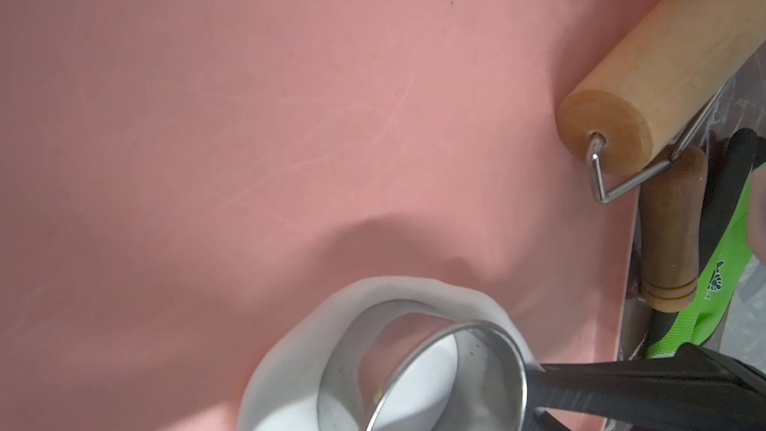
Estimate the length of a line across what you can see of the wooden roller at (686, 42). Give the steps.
True size ≈ 3.7 cm
Edges: (653, 9), (726, 80)
Size in the image = √((726 - 653)² + (80 - 9)²) = 102 px
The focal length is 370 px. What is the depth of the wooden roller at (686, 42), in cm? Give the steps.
Depth = focal length · true size / size in the image = 370 · 3.7 / 102 = 13.4 cm
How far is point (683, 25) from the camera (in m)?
0.14
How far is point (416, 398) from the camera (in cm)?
14.1
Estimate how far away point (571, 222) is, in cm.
18.8
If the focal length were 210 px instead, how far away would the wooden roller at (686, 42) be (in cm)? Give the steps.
Depth = focal length · true size / size in the image = 210 · 3.7 / 102 = 7.6 cm
